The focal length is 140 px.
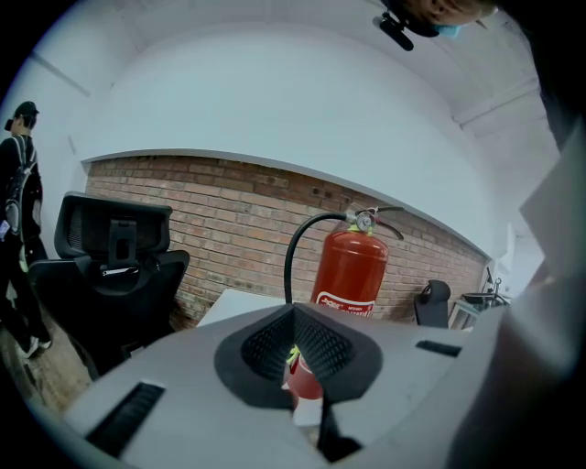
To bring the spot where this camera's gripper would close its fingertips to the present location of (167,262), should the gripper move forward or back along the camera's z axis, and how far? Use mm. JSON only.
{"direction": "forward", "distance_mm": 226}

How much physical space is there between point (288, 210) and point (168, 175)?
0.788 m

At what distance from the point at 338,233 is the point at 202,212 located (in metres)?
0.730

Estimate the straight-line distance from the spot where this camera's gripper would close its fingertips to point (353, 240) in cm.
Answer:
15.4

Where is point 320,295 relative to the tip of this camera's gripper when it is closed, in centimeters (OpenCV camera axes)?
(4.4, 5.6, 12.8)

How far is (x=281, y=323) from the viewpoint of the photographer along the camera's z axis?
9.0cm

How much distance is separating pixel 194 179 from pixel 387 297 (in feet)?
4.790

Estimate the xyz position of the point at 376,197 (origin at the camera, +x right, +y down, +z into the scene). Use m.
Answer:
(0.487, -0.219, 0.703)

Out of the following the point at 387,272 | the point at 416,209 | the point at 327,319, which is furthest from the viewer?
the point at 387,272

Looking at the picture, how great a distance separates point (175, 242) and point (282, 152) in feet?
2.527

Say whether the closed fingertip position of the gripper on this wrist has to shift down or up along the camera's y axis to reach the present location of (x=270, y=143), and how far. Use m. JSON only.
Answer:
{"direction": "up", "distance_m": 0.471}

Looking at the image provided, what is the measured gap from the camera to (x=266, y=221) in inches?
28.31

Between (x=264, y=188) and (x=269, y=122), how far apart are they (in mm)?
331

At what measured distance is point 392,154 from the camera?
617mm

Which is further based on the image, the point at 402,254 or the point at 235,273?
the point at 402,254

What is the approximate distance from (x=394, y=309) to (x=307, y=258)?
32.39 inches

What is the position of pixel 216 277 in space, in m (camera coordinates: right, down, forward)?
(-0.422, 0.234, 0.707)

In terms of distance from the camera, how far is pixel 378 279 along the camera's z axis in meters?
0.212

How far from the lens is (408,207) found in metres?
0.676

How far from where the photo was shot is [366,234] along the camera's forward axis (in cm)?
23.4

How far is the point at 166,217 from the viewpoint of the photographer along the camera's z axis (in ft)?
1.078

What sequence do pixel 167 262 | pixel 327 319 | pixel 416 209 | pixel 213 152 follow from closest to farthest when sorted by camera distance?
pixel 327 319 → pixel 167 262 → pixel 213 152 → pixel 416 209

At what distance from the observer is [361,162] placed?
60.1 cm

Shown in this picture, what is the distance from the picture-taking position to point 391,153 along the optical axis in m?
0.616

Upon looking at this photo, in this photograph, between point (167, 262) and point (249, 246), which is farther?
point (249, 246)

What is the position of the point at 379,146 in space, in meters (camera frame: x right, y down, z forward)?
(0.483, -0.493, 0.605)

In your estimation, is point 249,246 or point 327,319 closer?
point 327,319
